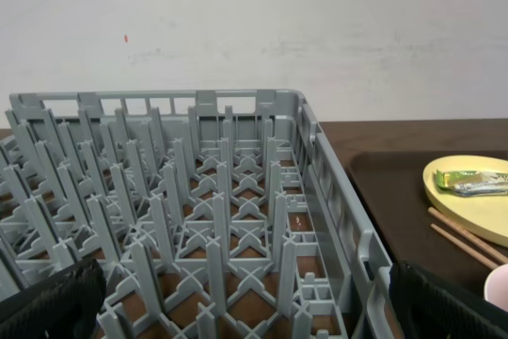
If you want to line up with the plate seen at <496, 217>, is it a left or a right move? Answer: right
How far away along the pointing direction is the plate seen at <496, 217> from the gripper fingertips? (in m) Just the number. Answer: 0.225
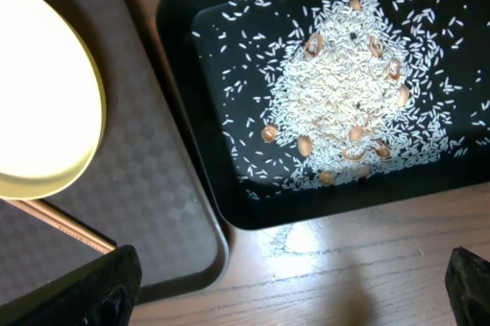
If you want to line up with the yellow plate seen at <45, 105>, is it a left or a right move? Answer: left
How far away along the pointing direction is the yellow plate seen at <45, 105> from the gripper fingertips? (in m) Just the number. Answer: 0.196
